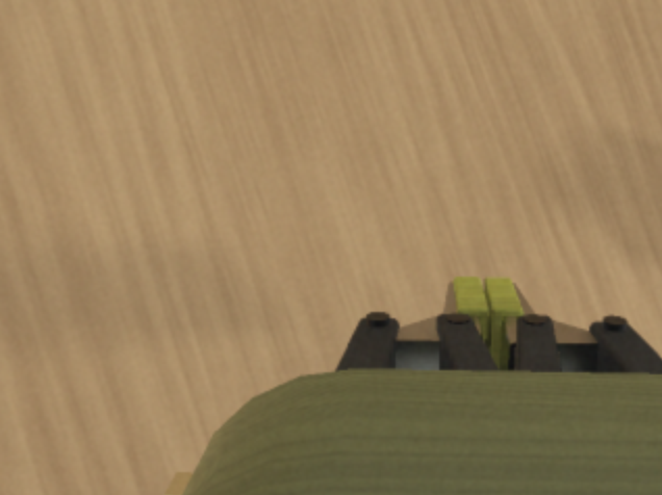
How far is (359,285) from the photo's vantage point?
18.9 cm

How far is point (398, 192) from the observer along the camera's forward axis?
0.637ft

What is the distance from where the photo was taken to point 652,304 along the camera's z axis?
20.8 centimetres

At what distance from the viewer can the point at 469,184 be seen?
199 mm

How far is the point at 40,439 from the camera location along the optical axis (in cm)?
16.9

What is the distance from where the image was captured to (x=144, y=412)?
17.4 centimetres

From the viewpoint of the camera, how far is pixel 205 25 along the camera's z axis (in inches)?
7.39

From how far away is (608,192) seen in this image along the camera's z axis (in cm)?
20.9
